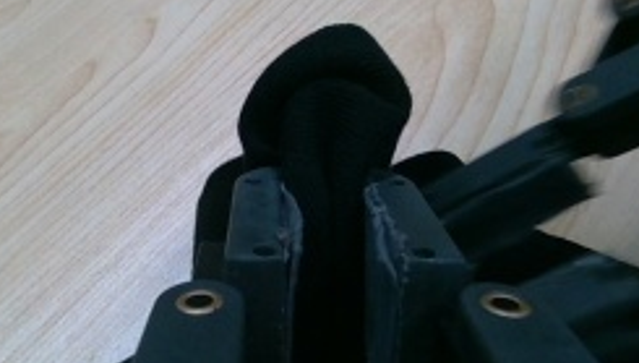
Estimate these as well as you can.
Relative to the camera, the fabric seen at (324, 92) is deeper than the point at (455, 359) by 1.6 inches.
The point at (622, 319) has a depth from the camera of 3.2 inches.
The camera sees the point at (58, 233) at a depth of 6.7 inches.
